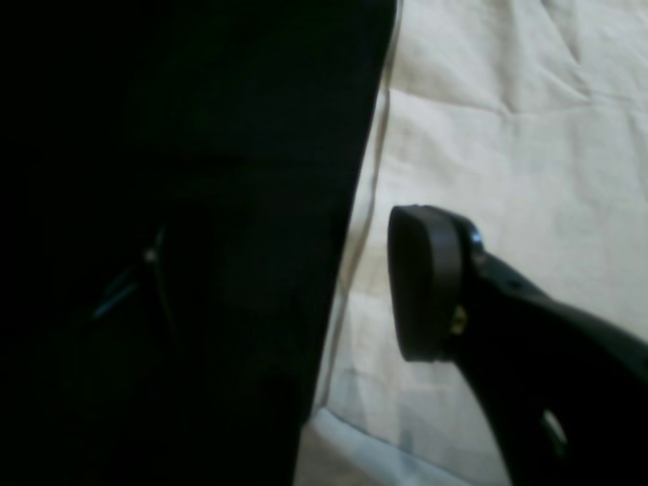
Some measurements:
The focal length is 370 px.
i need the depth for pixel (399,71)
Use m. Tell me briefly.
That's 0.189 m.
Estimate the distance from the camera to pixel (246,87). Use m. Tell me briefly.
Looks like 0.197 m.
Looking at this photo, what's the depth of pixel (557,71), in m? Tell me briefly.
Looks like 0.182 m.
Estimate the distance that separates pixel (399,71) and pixel (185,123). Use m. Tell me briefly.
Just about 0.116 m.
Give me the range from the camera to pixel (575,61). Use m. Tell me briefly.
I'd say 0.181 m.
